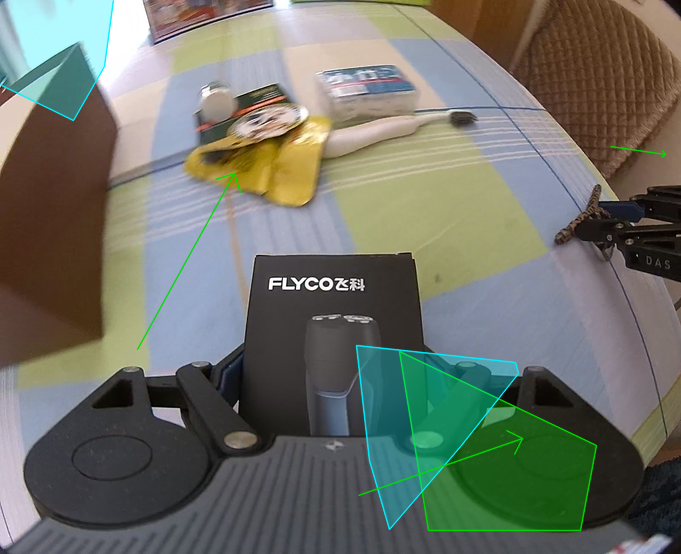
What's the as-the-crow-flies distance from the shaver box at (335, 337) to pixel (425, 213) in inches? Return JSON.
{"estimate_in": 5.3}
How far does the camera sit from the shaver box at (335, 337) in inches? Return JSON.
{"estimate_in": 4.8}
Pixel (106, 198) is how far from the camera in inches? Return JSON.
{"estimate_in": 8.7}
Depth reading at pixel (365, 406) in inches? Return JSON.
{"estimate_in": 4.3}
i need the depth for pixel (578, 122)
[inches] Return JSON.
{"estimate_in": 21.4}
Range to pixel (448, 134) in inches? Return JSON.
{"estimate_in": 10.3}
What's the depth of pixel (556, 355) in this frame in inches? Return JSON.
{"estimate_in": 6.7}
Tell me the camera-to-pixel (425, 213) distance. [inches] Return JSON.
{"estimate_in": 8.6}
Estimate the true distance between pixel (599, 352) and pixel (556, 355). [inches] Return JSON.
{"estimate_in": 1.9}
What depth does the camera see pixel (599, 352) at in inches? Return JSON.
{"estimate_in": 6.7}
